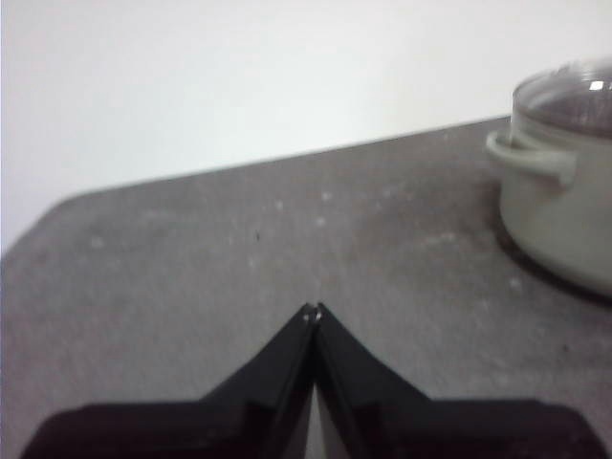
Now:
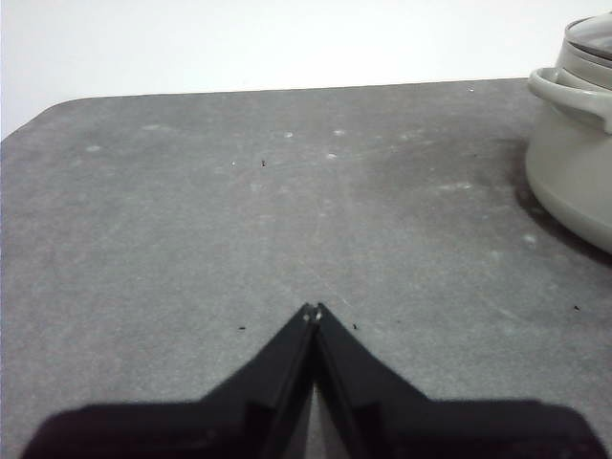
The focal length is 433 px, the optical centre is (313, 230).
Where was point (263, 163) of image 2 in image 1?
[257, 237]
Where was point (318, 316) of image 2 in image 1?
on the gripper
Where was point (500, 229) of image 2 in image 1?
[486, 277]
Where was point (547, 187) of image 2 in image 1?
[522, 234]
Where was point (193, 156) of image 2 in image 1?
[192, 238]
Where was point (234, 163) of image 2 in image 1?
[231, 240]
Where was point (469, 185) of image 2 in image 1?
[453, 236]
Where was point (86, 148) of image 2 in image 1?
[91, 244]
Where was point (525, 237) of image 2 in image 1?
[510, 283]
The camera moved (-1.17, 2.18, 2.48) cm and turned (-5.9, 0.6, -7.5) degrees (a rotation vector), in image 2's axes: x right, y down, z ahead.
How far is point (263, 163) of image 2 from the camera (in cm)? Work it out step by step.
Match in image 1: (257, 237)
Lens distortion: small
With the camera's turn undone = (257, 237) rotated by (5.9, -0.6, 7.5) degrees = (255, 185)
Parallax in y = 185 − 163 = 22 px
Pixels from centre = 185 − 230 = -45 px
Depth = (focal length × move down − pixels from centre × move ahead) ÷ parallax = (433 × 2.18 − (-45) × 2.48) ÷ 22 = (943.94 − (-111.6)) ÷ 22 = 1055.54 ÷ 22 = 48.0 cm
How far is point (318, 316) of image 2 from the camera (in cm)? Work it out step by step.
Match in image 1: it moves with the camera, so can't triangulate
Estimated depth ≈ 11.8 cm
